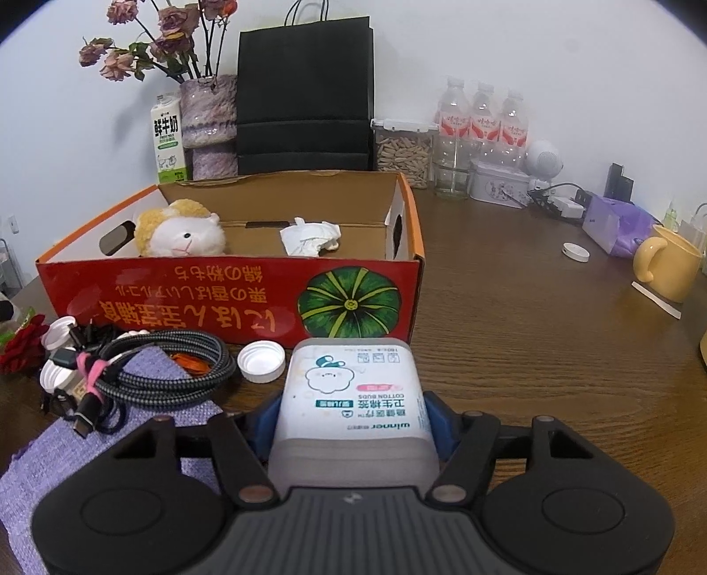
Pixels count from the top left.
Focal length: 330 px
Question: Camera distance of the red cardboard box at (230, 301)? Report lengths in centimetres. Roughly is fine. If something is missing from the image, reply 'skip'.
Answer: 20 cm

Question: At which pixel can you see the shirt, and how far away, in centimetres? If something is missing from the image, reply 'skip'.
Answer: skip

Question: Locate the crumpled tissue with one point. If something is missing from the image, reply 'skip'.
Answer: (309, 237)

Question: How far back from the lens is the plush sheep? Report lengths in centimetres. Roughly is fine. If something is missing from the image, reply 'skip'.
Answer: 28 cm

